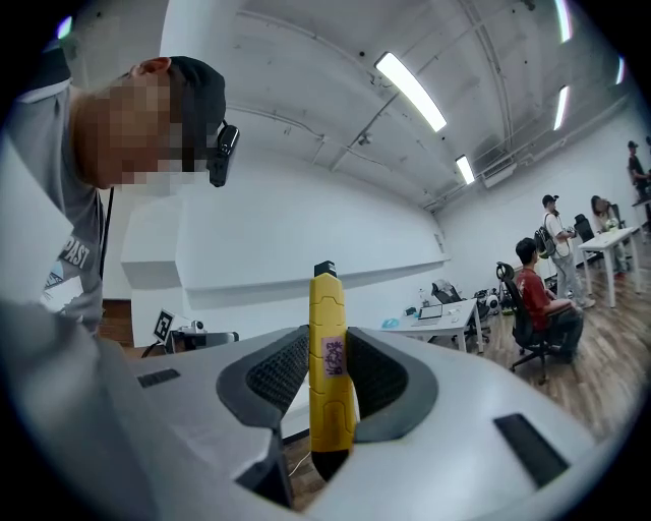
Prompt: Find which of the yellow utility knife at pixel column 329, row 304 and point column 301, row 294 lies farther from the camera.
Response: Point column 301, row 294.

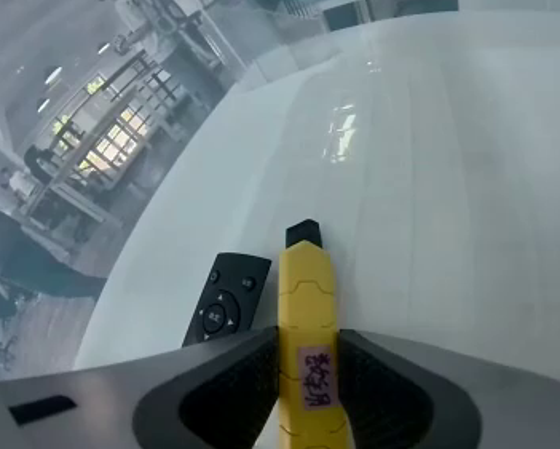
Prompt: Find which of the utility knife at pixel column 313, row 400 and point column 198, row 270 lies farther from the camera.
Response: Point column 198, row 270.

